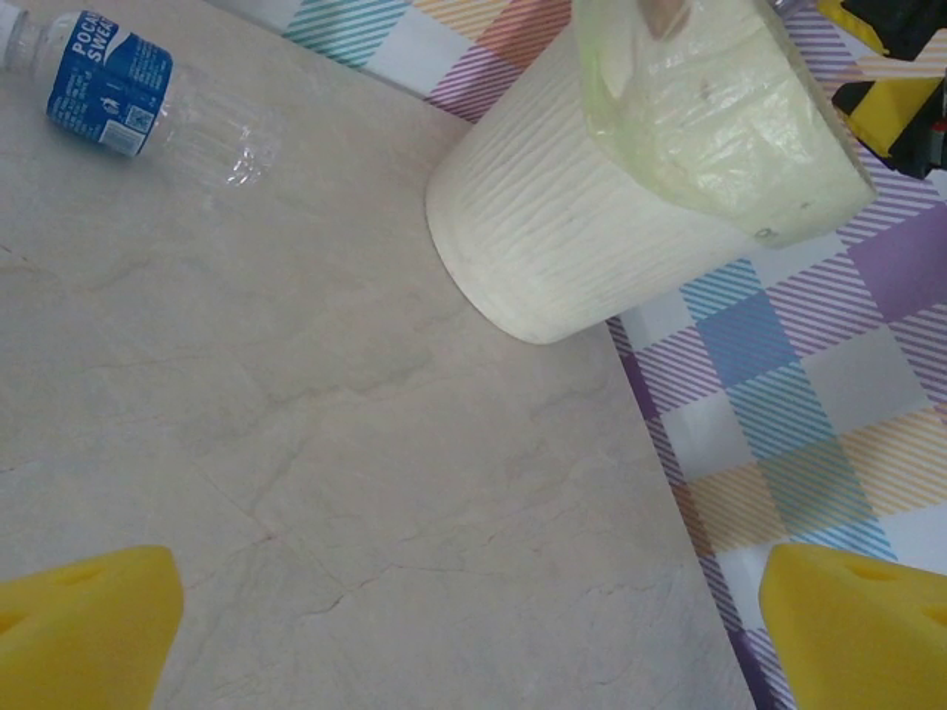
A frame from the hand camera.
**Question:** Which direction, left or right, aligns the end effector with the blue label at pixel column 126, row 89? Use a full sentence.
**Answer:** Measured against the claw, the blue label at pixel column 126, row 89 lies left.

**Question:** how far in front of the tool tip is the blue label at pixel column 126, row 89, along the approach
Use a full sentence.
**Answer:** The blue label at pixel column 126, row 89 lies ahead of the gripper tips, along the gripper axis, by 26.9 cm.

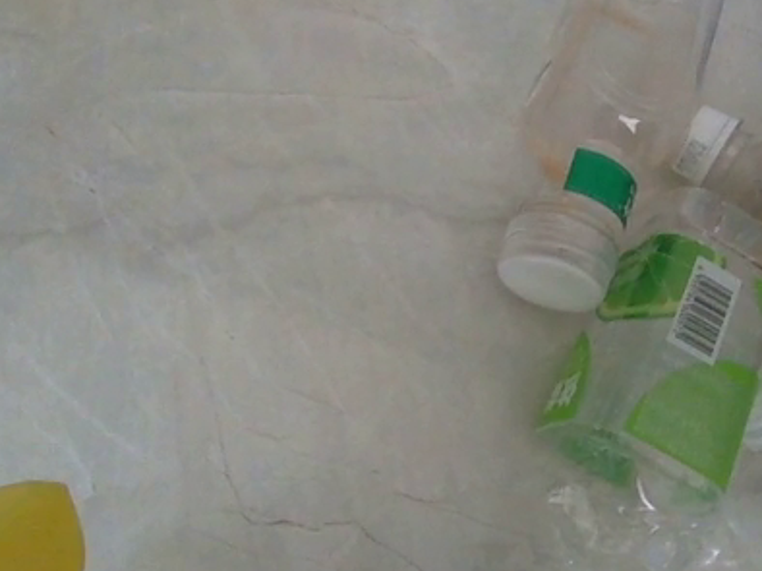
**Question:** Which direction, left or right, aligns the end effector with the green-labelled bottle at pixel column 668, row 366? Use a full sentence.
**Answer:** Measured against the claw, the green-labelled bottle at pixel column 668, row 366 lies right.

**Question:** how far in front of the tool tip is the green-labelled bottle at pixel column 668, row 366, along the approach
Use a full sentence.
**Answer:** The green-labelled bottle at pixel column 668, row 366 lies ahead of the gripper tips, along the gripper axis, by 12.5 cm.

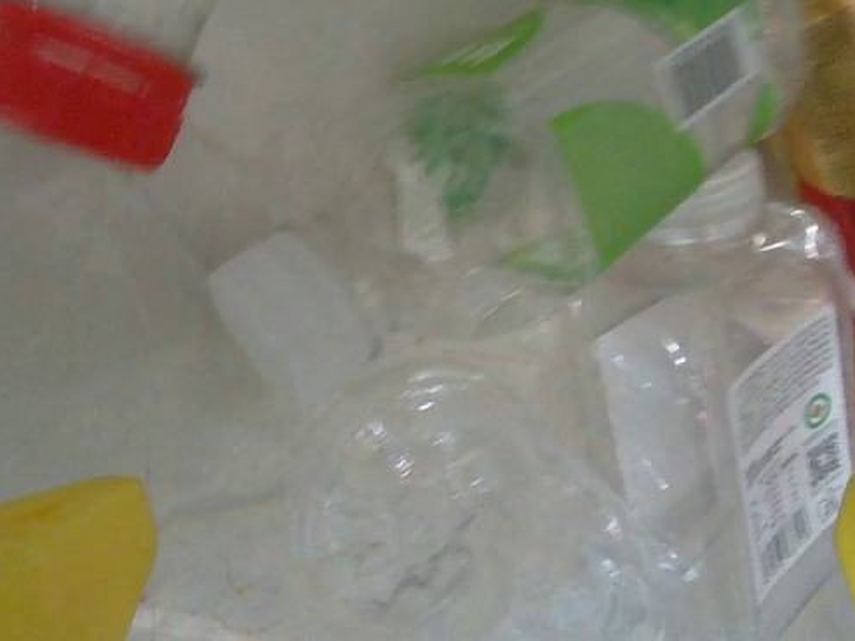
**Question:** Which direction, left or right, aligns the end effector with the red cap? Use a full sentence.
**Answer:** Measured against the claw, the red cap lies left.

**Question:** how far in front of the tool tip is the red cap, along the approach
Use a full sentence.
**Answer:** The red cap lies ahead of the gripper tips, along the gripper axis, by 2.9 cm.

